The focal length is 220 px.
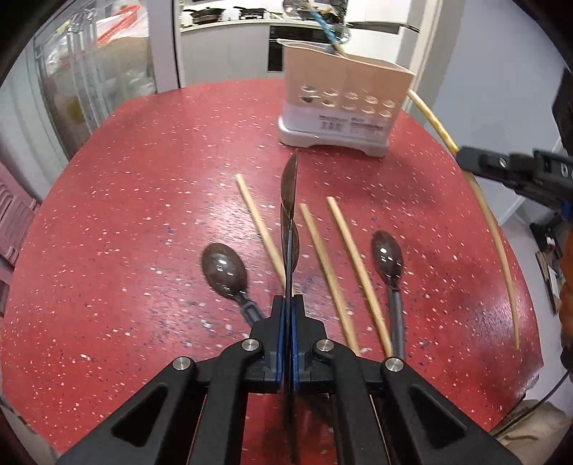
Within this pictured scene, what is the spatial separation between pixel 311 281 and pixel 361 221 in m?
0.091

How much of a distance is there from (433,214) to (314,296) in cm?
20.6

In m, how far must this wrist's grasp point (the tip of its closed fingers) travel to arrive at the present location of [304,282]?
0.055

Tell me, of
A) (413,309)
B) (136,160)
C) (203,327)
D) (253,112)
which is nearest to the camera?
(203,327)

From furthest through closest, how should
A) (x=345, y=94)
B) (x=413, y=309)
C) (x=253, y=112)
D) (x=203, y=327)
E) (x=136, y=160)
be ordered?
1. (x=253, y=112)
2. (x=136, y=160)
3. (x=345, y=94)
4. (x=413, y=309)
5. (x=203, y=327)

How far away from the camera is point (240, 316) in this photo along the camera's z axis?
6.43 inches

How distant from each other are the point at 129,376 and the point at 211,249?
13.6 centimetres

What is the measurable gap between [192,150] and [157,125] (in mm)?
157

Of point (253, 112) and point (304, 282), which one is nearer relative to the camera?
point (304, 282)

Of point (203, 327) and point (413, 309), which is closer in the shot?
point (203, 327)

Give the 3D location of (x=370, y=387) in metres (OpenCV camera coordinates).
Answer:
(0.029, 0.050, 0.062)

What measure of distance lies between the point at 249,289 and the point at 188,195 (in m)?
0.131

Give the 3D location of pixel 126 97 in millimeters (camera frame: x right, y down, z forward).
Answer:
(-578, -525, 492)

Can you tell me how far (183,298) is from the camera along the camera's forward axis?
165 millimetres

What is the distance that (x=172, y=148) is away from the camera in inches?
10.95

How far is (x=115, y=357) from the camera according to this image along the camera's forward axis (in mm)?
126

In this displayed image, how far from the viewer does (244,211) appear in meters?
0.220

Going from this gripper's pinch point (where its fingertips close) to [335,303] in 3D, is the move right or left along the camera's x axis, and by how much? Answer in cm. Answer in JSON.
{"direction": "right", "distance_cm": 3.9}

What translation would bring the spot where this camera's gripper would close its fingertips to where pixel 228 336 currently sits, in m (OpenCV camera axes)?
(-0.046, 0.035, 0.023)

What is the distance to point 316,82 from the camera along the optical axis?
0.673 feet

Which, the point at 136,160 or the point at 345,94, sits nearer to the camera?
the point at 345,94

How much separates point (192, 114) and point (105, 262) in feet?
1.057

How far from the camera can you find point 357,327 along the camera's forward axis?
166 millimetres

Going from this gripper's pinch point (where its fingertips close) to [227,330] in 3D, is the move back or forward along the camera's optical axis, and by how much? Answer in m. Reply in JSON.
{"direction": "forward", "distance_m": 0.026}

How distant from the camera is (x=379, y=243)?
185 mm

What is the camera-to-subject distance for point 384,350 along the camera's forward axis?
0.155 meters

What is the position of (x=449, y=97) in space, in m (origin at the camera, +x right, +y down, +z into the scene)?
(0.444, -0.405, 0.384)
